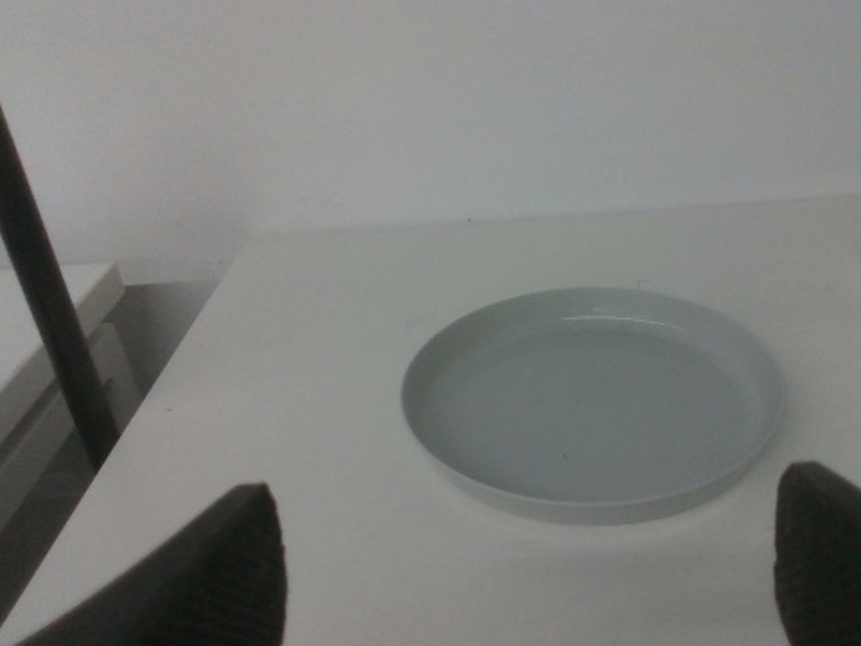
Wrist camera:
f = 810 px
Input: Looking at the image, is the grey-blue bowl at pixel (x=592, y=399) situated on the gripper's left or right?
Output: Right.
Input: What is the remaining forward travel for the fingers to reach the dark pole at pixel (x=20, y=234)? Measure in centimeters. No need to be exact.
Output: 29 cm.
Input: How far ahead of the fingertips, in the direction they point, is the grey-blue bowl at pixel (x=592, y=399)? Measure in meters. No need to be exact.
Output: 0.27 m.
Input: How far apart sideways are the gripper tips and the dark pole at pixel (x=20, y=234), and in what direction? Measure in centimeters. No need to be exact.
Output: 24 cm left.
